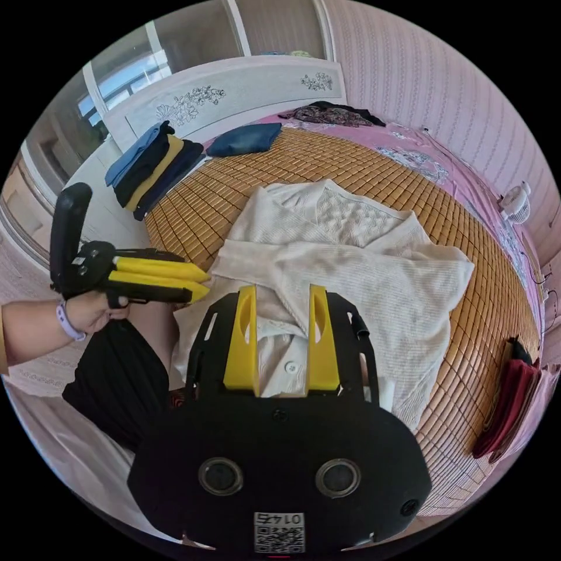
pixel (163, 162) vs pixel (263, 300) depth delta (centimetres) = 15
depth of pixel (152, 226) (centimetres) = 44
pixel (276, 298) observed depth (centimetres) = 27
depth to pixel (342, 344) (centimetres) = 7
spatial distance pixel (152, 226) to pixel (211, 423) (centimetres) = 63
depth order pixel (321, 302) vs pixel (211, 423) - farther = pixel (321, 302)
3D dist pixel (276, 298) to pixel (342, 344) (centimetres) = 20
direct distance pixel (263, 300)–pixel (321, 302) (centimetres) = 18
